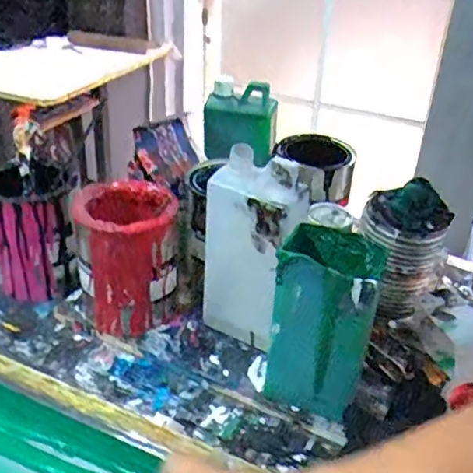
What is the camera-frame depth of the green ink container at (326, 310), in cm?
56.8
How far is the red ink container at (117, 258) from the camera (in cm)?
65.1
